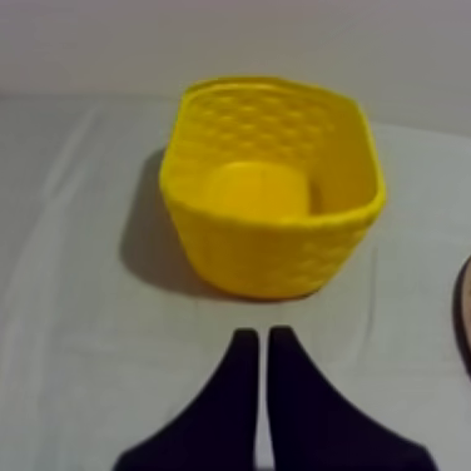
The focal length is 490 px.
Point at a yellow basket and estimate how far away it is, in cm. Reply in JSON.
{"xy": [271, 178], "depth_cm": 57.4}
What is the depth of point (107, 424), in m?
0.348
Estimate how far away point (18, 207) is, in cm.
51.0
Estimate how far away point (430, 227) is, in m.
0.560
